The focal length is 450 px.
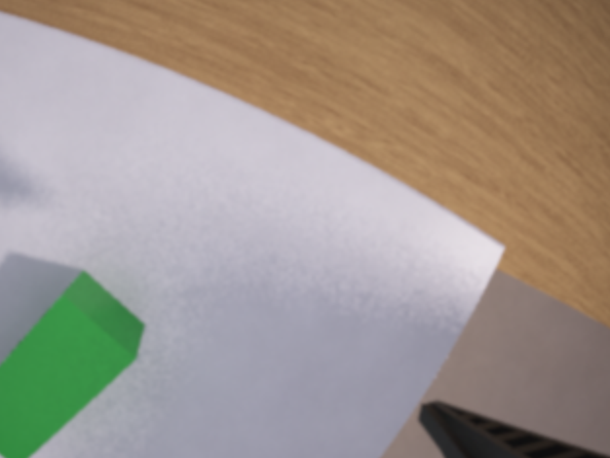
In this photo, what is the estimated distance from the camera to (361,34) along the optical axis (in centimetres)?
93.3

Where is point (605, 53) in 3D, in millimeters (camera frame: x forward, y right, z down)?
(1113, 940, -519)

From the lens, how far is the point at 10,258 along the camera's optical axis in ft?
0.60

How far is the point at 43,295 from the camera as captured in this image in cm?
19.1

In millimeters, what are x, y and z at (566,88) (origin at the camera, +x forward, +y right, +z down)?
(1091, 745, -383)

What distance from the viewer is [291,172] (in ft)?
0.69

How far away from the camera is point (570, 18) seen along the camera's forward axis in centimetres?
106.3

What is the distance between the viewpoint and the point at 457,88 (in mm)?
1009

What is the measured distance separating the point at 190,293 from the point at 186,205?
4.2 cm

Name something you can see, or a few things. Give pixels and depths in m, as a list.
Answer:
- block (55, 371): 0.163 m

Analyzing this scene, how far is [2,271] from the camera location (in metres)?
0.18

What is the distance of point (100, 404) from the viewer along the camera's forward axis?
208mm
